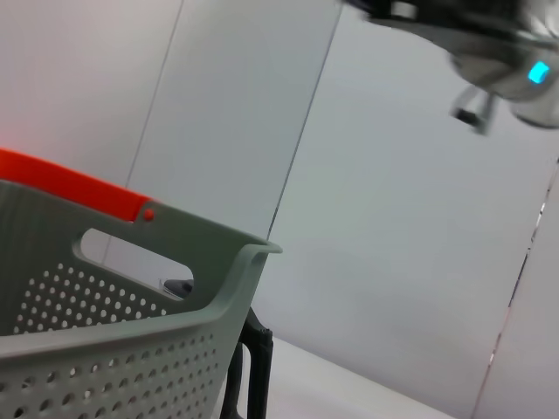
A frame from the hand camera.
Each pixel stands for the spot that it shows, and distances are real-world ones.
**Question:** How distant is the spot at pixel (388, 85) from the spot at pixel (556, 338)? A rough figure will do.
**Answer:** Roughly 44 centimeters

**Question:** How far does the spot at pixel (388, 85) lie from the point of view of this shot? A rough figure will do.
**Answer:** Roughly 85 centimeters

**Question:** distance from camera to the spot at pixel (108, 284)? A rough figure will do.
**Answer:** Roughly 41 centimeters

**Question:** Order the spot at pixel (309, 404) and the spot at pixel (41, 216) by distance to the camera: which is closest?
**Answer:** The spot at pixel (41, 216)

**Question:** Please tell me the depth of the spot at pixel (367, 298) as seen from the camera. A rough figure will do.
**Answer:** Roughly 84 centimeters

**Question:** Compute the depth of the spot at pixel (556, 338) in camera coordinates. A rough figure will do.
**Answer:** Roughly 74 centimeters

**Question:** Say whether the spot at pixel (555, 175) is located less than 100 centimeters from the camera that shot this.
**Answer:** Yep

